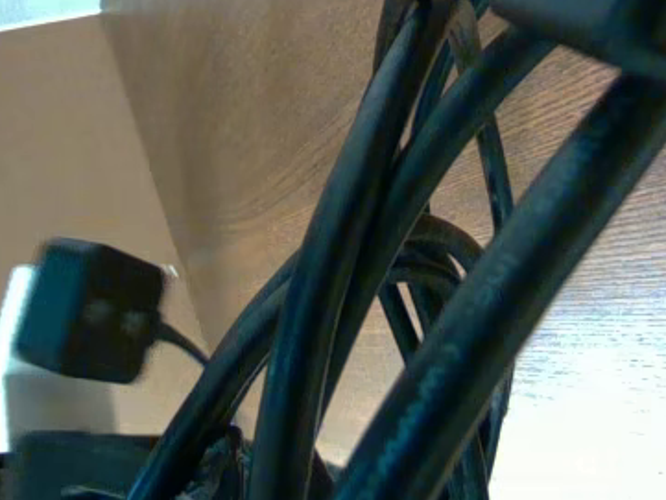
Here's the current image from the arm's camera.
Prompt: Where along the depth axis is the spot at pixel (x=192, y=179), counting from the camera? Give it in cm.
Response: ~69.7cm.

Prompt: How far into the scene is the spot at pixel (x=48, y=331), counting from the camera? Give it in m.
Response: ~0.179m.

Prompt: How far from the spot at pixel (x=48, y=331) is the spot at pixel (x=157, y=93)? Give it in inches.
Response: ~23.6in.

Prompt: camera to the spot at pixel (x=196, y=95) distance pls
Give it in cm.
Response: ~59.1cm.

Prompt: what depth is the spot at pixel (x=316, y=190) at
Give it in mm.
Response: ~420mm.

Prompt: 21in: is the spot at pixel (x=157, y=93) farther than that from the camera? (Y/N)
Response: Y.

